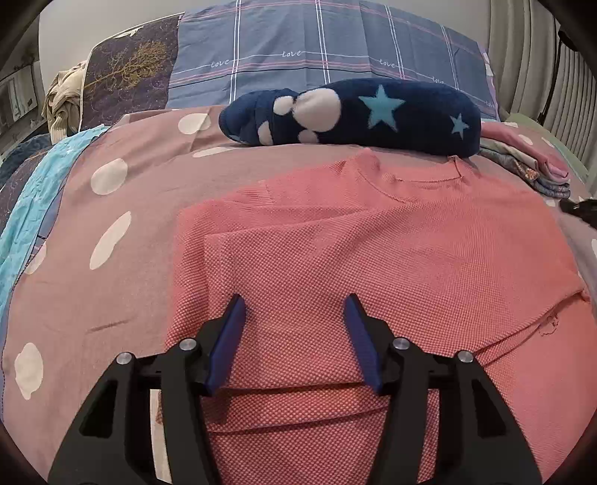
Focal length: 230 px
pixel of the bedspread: x=112, y=261
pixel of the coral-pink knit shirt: x=373, y=254
